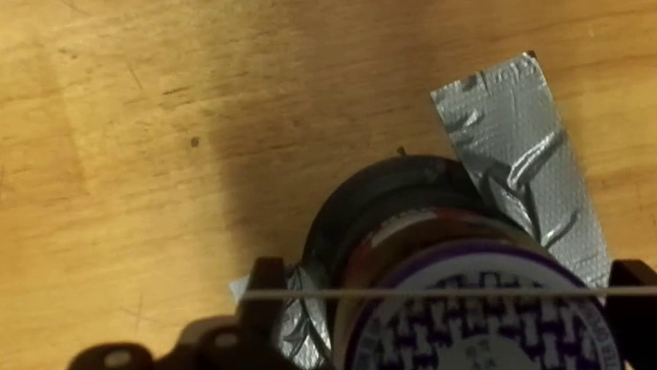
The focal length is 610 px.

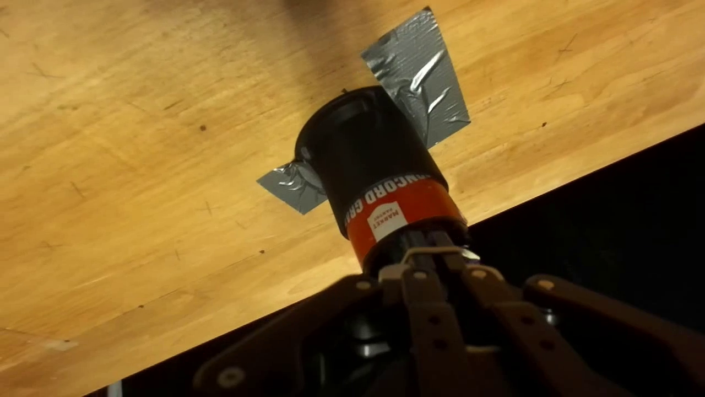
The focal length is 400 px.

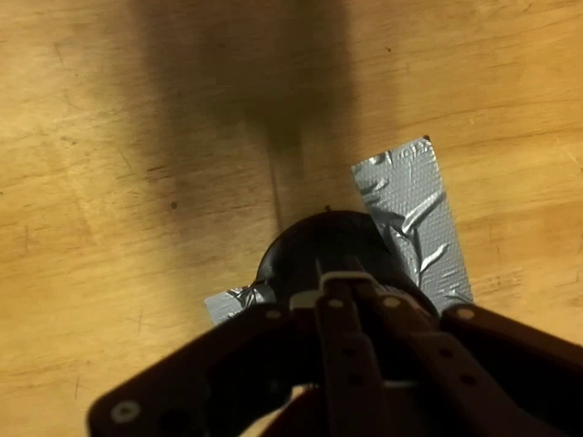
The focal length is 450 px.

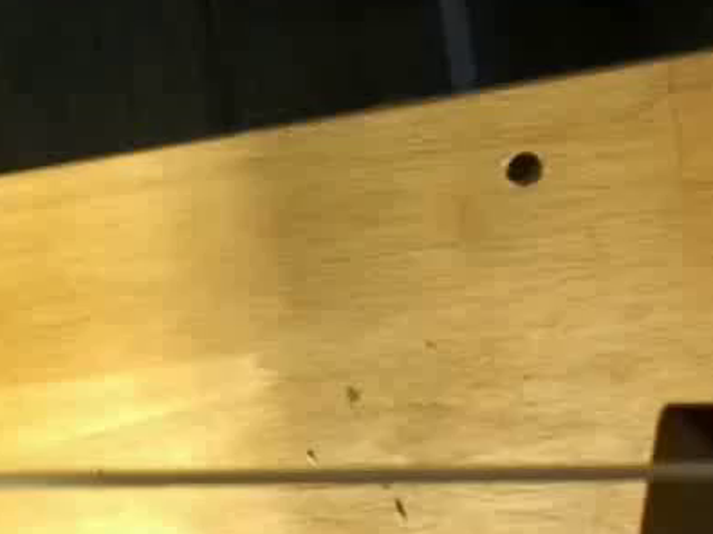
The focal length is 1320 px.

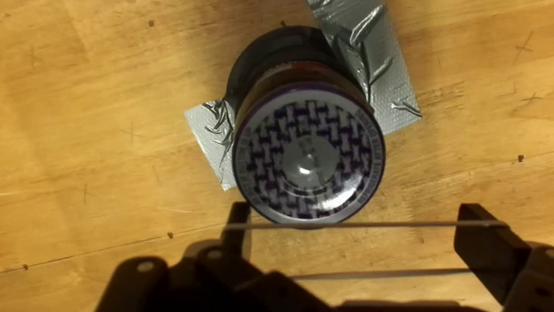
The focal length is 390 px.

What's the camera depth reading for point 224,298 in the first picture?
27.6 cm.
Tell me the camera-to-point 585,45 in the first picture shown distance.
25.9 cm.
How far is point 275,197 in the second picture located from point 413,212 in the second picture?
14.7 cm.
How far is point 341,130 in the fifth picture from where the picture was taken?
16.4 cm.
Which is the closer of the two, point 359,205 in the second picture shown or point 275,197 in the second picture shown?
Point 359,205 in the second picture shown.
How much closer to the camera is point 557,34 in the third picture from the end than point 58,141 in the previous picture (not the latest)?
95.2 cm.
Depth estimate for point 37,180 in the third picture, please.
24.3 cm.
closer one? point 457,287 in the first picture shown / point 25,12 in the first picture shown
Point 457,287 in the first picture shown.
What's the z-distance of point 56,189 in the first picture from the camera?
27.4 cm.
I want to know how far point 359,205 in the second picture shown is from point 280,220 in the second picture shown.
14.3 cm.
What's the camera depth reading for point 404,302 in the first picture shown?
14.3 cm.
